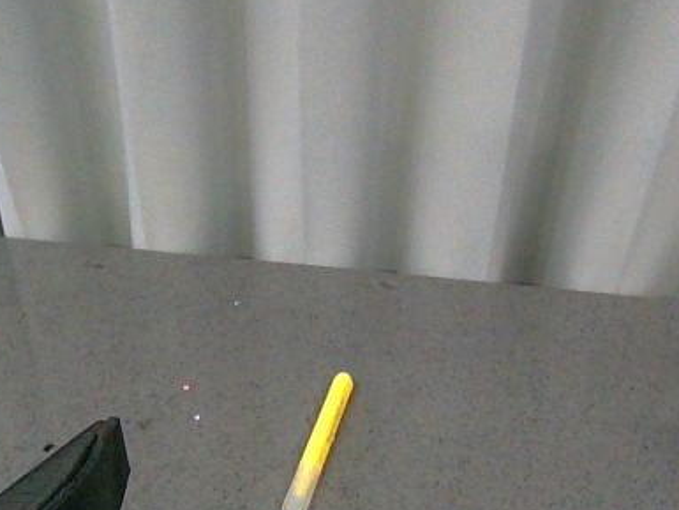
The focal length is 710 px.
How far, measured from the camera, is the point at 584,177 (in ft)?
2.109

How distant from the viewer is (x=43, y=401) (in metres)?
0.507

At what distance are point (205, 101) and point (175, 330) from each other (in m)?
0.211

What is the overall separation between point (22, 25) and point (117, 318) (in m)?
0.268

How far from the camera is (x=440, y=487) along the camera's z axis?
0.448 metres

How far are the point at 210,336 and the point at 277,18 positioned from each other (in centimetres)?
26.9

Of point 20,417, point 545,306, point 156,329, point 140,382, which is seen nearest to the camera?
point 20,417

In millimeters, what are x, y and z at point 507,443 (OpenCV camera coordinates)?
(118, 133, 487)

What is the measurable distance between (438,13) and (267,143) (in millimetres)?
189

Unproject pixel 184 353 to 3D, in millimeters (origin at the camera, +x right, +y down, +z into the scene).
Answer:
(-126, 80, 566)

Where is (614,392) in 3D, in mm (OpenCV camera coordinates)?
(216, 108, 544)

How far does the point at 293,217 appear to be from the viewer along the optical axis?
0.684 meters

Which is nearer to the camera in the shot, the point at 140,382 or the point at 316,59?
the point at 140,382

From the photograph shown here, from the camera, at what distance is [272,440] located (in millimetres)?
482

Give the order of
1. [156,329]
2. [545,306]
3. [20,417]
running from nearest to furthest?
[20,417], [156,329], [545,306]

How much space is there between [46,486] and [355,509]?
37.6 cm

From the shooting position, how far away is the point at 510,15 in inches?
22.21

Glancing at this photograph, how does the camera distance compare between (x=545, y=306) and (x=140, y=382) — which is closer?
(x=140, y=382)

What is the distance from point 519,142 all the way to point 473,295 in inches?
5.83

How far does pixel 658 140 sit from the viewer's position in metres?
0.600

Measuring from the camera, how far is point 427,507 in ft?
1.422

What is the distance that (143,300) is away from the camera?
635 millimetres

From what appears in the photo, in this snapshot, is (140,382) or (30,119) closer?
(140,382)
